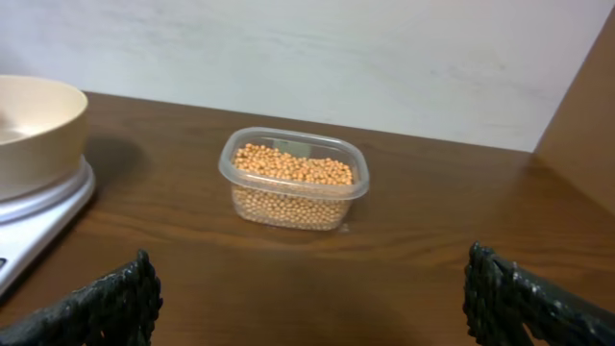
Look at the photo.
What distance along the pointing axis separates the jaws from the scale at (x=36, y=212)? Answer: Looks like 16.6 cm.
If the gripper were to line up with the scale, would it shift left or right? Answer: Left!
